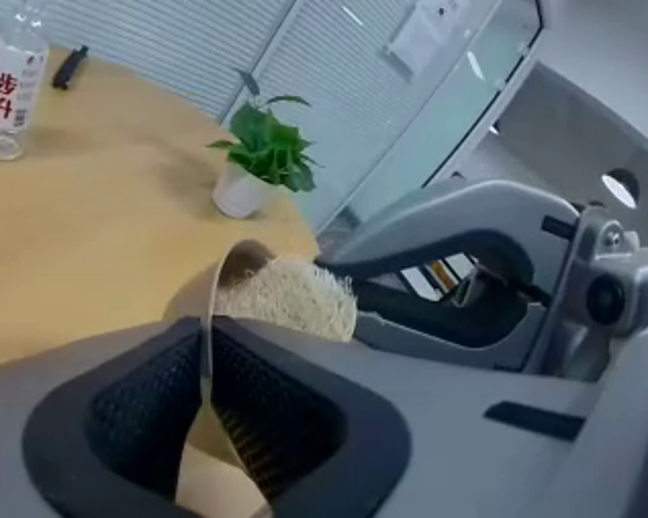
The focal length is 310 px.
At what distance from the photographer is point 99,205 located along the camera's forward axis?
0.323m

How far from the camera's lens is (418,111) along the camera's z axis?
1632 millimetres

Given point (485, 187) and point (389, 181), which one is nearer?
point (485, 187)

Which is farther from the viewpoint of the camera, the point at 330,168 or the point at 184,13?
the point at 330,168

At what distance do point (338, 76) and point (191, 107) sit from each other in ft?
2.254

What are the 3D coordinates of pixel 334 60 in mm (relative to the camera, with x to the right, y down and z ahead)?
(87, -743, 1067)

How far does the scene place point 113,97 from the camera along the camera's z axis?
49.2 cm

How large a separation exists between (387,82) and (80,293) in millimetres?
1467

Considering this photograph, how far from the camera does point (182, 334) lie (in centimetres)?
9.7

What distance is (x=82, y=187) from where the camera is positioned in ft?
1.042

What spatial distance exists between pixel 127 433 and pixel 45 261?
0.287m

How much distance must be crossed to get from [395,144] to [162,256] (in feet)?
5.381

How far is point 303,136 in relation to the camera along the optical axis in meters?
1.287

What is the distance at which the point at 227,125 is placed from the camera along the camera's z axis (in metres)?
1.030

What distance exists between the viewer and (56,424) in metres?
0.044

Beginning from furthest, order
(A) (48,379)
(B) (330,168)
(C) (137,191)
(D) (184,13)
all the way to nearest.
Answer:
1. (B) (330,168)
2. (D) (184,13)
3. (C) (137,191)
4. (A) (48,379)

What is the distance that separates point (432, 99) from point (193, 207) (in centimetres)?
162.5

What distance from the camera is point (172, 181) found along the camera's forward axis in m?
0.465

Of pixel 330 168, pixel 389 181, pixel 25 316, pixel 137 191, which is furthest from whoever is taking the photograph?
pixel 389 181

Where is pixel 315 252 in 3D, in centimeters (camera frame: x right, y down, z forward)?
(-1.6, -1.2, 63.8)

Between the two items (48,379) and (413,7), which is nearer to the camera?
(48,379)

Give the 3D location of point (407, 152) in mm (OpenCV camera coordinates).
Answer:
(535, -615, 1899)

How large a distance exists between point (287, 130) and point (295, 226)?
244mm
